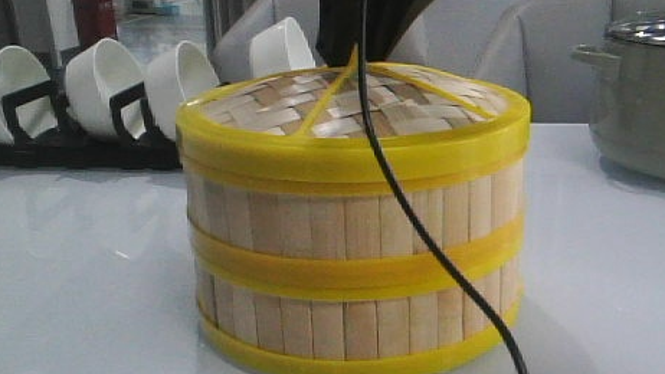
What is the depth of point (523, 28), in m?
1.091
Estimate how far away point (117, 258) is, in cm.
57.2
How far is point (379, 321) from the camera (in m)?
0.387
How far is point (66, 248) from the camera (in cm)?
59.1
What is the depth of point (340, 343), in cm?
39.0
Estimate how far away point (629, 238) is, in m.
0.600
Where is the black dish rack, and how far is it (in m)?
(43, 134), 0.844 m
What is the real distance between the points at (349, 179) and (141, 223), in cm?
35.8
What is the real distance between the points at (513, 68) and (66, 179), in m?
0.640
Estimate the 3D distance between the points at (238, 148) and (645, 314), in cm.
29.3
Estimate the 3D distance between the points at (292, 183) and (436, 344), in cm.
12.3
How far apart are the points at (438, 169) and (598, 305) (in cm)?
19.3
